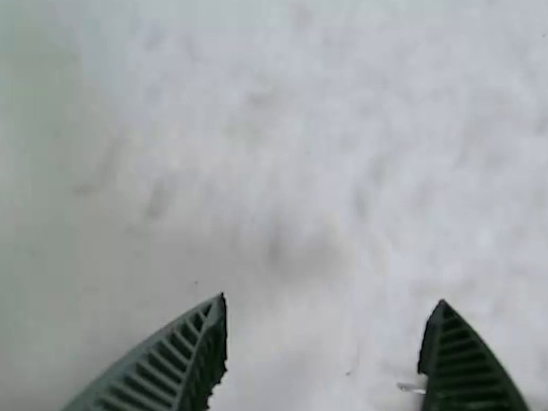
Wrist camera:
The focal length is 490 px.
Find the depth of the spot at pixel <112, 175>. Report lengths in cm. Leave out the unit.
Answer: 15.1
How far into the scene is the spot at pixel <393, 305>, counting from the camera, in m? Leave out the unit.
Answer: 0.144
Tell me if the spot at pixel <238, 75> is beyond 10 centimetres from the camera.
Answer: yep
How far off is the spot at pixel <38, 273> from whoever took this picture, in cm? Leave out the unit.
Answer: 14.9
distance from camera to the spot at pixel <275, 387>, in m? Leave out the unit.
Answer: 0.143
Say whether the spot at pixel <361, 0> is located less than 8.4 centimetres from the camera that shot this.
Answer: nope
